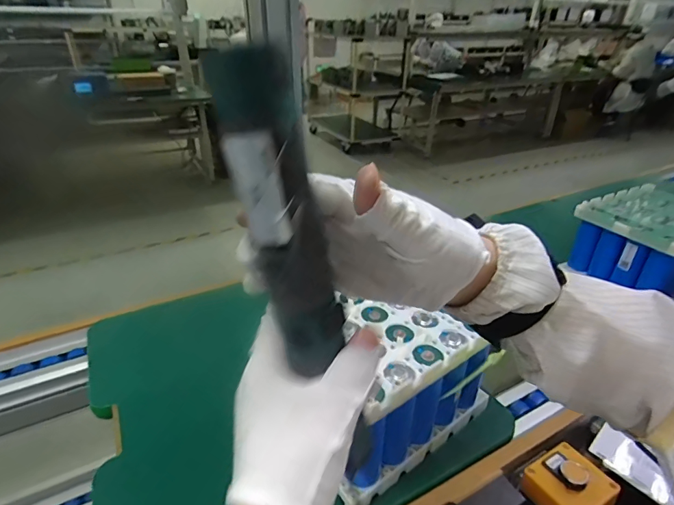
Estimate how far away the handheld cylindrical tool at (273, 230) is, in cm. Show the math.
Edges: (241, 47), (316, 377)
Physical span parallel to the image plane ≈ 16.4 cm
Span in pixels = √((316 − 241)² + (377 − 47)²) = 338 px
Focal length ≈ 410 px
Distance from the camera = focal length × physical span / span in pixels = 410 × 16.4 / 338 = 19.9 cm
